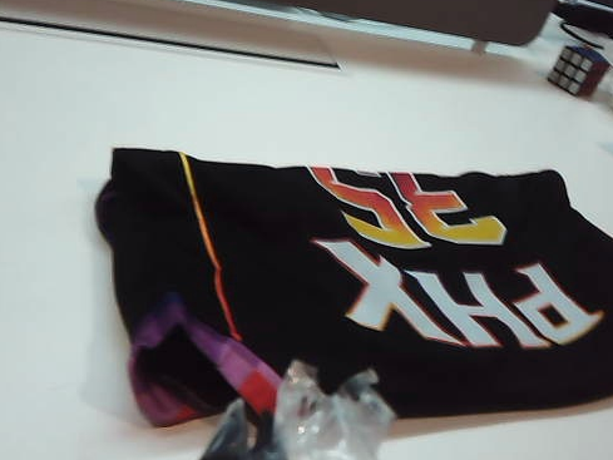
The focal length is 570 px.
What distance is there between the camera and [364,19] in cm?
81.6

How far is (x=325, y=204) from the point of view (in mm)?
399

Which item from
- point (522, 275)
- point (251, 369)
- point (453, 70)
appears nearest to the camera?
point (251, 369)

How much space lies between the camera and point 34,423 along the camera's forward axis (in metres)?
0.26

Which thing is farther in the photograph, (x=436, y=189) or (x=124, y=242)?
(x=436, y=189)

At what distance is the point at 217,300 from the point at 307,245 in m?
0.08

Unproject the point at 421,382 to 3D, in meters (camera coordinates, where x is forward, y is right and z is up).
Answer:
(0.320, 0.064, -0.084)

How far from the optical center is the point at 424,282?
15.42 inches

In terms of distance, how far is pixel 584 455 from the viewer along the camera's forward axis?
34.0 centimetres

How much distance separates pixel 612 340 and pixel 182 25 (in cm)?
54.7

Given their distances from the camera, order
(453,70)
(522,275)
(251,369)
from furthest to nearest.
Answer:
(453,70)
(522,275)
(251,369)

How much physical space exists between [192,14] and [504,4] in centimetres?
48.4

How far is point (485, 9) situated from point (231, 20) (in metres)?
0.40

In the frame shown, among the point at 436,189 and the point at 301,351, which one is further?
the point at 436,189

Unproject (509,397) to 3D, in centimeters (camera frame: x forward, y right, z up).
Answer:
(34.6, 12.1, -10.0)

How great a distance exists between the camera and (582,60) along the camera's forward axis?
0.88m

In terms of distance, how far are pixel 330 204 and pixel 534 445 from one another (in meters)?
0.19

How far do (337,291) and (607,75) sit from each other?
2.634ft

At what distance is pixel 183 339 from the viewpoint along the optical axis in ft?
0.91

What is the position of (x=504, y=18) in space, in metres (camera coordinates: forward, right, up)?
(0.885, 0.312, 0.334)

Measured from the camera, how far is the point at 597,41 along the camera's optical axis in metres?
0.98

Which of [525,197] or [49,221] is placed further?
[525,197]

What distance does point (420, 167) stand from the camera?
561mm
